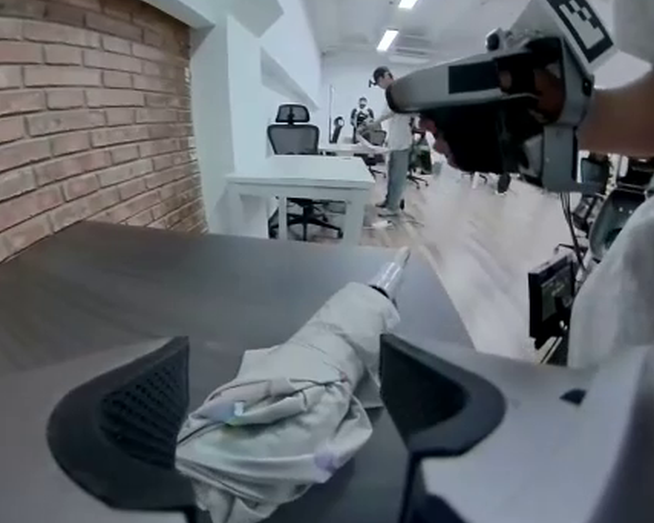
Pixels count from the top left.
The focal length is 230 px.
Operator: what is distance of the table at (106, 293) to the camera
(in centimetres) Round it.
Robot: 23 centimeters
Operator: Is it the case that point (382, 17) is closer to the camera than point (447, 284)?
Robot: no
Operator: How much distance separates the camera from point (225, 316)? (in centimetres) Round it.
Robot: 24 centimeters
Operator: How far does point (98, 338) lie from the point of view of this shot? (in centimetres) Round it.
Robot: 18 centimeters
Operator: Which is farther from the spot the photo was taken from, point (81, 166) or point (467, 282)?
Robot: point (467, 282)
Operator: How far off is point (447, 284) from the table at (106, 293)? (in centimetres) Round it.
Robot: 184 centimeters
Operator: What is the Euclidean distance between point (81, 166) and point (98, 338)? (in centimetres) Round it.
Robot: 55 centimeters
